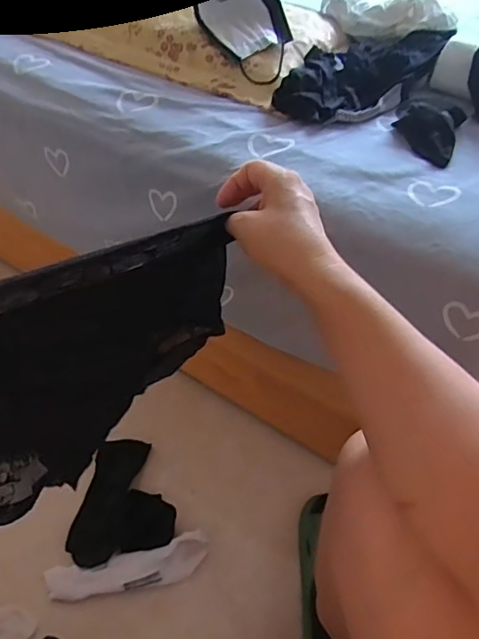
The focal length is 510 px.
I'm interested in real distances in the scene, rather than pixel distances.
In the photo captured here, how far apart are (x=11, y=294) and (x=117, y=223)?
1.156ft

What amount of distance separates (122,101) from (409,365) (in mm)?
510

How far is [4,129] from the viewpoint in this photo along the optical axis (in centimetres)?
74.3

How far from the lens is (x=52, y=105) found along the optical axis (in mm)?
667

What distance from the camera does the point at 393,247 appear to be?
0.50 metres

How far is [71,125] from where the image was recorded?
26.12 inches

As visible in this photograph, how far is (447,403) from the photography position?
31.5 centimetres

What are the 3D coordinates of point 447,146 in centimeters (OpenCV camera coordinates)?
(23.1, -19.3, 56.7)

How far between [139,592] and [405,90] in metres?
0.76

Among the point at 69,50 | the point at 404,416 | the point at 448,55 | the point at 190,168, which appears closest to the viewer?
the point at 404,416

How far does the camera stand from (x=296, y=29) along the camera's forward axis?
699 mm

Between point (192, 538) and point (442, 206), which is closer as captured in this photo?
point (442, 206)

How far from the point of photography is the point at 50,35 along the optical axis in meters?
0.75

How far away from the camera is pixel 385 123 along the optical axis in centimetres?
62.2

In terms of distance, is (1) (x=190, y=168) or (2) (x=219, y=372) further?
(2) (x=219, y=372)

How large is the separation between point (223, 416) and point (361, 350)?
1.878 ft

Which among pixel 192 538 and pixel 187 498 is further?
pixel 187 498

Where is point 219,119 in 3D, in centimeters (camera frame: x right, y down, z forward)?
(-2.4, -24.3, 61.9)

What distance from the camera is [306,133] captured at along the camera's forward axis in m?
0.60

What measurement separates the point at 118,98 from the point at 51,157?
14.0cm

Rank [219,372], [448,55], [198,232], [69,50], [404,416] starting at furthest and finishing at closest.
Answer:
[219,372] → [69,50] → [448,55] → [198,232] → [404,416]

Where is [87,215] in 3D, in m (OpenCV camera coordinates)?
(-0.221, -0.151, 0.740)

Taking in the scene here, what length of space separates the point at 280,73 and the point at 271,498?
1.986 ft
